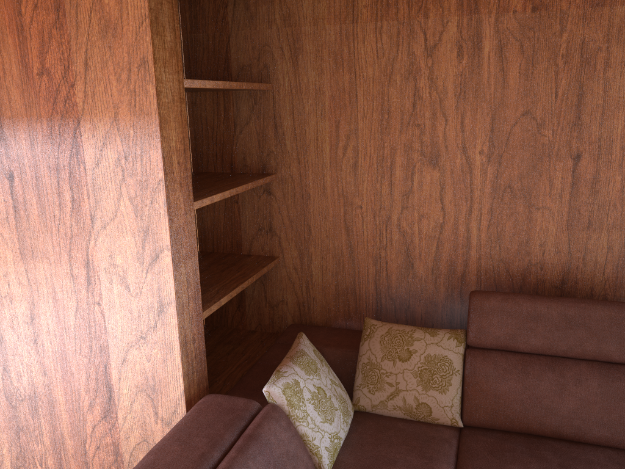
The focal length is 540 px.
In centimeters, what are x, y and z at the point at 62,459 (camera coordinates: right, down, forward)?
(-95, 82, 199)

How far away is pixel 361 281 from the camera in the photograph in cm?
237

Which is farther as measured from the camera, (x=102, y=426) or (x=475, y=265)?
(x=475, y=265)

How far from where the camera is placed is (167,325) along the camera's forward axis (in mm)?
1696

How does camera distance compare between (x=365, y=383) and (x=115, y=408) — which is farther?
(x=365, y=383)

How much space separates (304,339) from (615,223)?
1.23 m

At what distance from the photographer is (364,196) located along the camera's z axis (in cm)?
227

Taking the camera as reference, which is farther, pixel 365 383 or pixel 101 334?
pixel 365 383

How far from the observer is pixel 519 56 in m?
1.97

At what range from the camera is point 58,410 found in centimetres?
194

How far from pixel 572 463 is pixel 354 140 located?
140 centimetres

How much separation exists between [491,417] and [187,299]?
114 cm

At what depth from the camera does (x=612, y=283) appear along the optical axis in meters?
2.06

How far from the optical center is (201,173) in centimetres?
242

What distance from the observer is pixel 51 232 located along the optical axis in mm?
1749

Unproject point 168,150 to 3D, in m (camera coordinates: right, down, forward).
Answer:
(-0.45, -0.25, 1.58)

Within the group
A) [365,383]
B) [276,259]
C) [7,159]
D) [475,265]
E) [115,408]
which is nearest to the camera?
[7,159]

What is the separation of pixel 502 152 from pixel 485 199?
0.62ft

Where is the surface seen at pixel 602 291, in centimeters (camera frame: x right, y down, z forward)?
(108, 21, 208)

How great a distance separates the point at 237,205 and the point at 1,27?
1.13 metres

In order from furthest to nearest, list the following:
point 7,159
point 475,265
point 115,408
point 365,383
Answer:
point 475,265 > point 365,383 > point 115,408 > point 7,159

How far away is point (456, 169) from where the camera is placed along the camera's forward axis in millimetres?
2131

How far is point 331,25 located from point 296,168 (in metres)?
0.60
